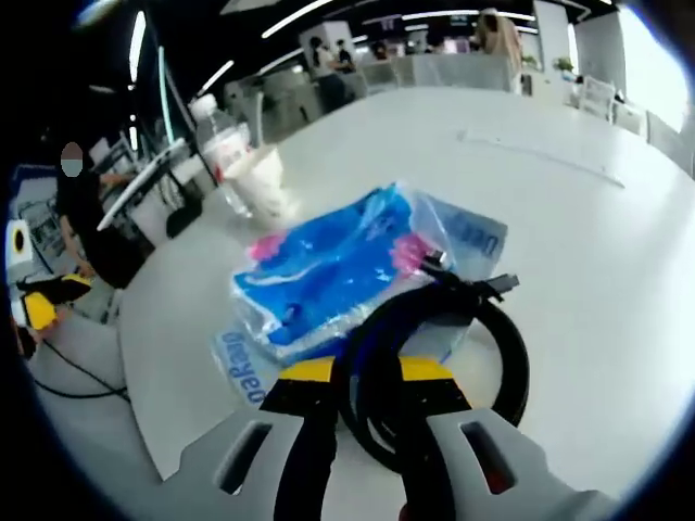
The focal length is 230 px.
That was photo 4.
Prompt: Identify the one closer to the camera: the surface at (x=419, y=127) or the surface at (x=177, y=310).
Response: the surface at (x=177, y=310)

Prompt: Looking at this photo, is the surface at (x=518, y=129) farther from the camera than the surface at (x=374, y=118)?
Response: no

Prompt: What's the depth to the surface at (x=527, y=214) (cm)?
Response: 17.1 centimeters

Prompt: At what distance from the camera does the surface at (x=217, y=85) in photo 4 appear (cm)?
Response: 298.1 centimeters

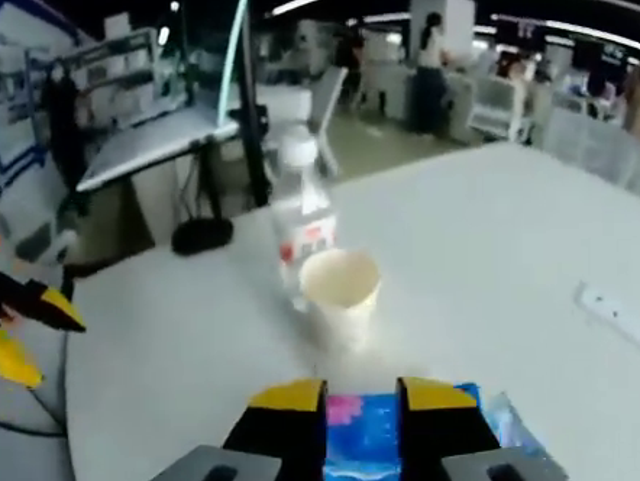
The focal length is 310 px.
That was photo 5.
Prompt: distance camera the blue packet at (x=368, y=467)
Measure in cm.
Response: 14.7 centimeters

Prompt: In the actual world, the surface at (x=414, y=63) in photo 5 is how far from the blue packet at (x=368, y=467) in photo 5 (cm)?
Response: 371.5 centimeters

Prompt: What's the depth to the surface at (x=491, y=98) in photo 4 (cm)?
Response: 47.7 centimeters

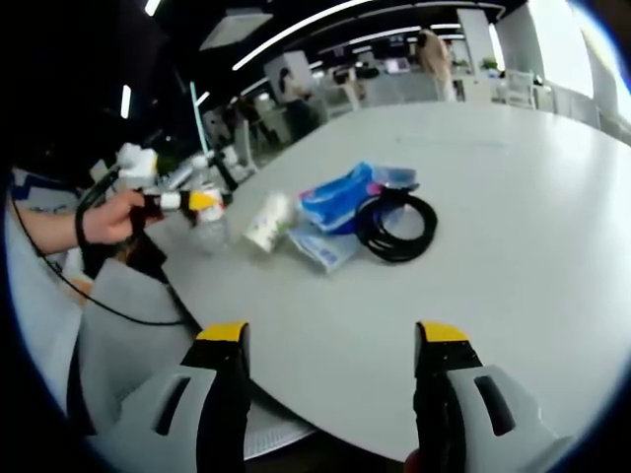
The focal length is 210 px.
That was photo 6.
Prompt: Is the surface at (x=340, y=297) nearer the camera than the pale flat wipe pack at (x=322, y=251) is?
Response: yes

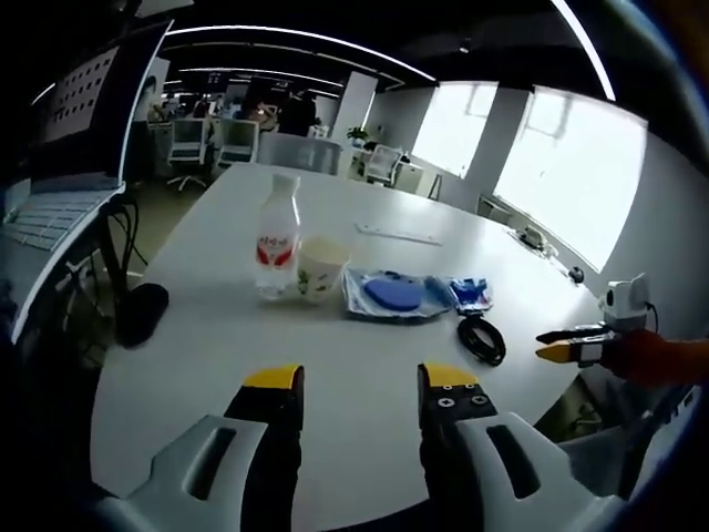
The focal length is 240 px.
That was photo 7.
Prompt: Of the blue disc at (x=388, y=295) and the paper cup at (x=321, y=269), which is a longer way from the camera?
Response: the blue disc

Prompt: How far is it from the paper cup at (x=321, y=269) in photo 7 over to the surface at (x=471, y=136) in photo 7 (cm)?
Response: 379.7 centimeters

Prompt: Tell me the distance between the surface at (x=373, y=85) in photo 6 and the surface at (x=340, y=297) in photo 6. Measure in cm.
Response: 122.1 centimeters

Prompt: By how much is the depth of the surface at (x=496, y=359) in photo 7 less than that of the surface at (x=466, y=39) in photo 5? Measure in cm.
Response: 244.0 centimeters

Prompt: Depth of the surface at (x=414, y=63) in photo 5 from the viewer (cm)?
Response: 297.7 centimeters

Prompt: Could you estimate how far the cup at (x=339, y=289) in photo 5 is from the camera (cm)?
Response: 25.3 centimeters

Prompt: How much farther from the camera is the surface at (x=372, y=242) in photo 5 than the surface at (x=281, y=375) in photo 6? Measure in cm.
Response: 24.5 centimeters

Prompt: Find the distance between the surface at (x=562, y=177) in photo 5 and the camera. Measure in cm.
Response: 57.2 centimeters

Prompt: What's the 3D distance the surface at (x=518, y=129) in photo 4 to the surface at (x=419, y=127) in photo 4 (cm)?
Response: 19.1 centimeters

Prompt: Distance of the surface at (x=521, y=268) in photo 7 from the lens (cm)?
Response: 83.0 centimeters

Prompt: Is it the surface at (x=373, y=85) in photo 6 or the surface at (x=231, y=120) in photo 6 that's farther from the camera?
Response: the surface at (x=231, y=120) in photo 6

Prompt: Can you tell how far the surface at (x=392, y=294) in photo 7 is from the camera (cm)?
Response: 39.6 centimeters

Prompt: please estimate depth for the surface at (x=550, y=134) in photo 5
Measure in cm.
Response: 74.9 centimeters

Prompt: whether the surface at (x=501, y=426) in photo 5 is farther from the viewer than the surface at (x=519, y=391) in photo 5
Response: no

